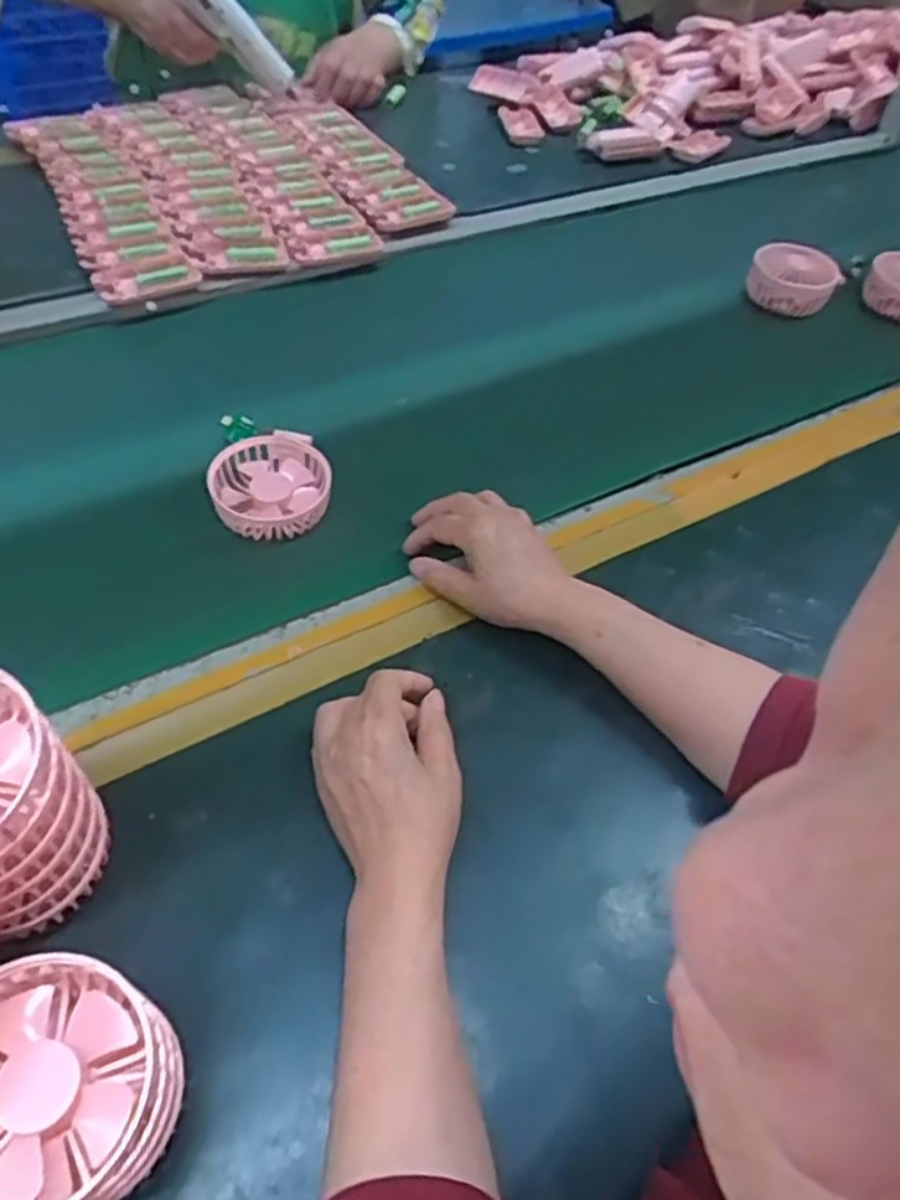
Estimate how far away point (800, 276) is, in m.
0.846
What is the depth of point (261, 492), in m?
0.614
